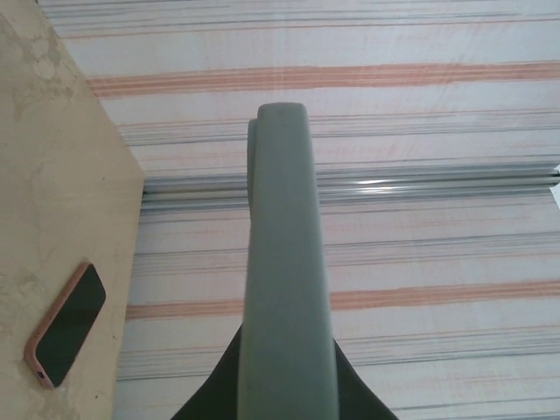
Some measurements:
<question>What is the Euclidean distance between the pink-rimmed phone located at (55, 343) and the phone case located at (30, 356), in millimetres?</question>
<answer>Approx. 35 mm</answer>
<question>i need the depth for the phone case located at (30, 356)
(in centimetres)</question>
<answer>Approx. 34.9 cm</answer>
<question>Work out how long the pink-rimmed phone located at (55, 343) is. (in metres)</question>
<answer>Approx. 0.147 m</answer>
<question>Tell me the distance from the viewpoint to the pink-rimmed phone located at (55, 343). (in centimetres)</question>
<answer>Approx. 38.4 cm</answer>
